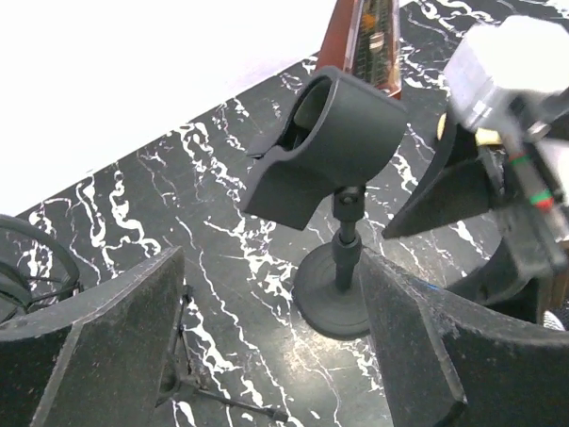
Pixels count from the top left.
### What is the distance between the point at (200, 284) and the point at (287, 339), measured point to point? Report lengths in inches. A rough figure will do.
around 5 in

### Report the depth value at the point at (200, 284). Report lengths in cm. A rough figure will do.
around 44 cm

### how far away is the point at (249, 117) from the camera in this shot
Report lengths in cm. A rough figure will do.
around 53 cm

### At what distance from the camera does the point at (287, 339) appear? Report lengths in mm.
around 405 mm

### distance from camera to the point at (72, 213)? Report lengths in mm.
around 489 mm

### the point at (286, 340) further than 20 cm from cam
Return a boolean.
true

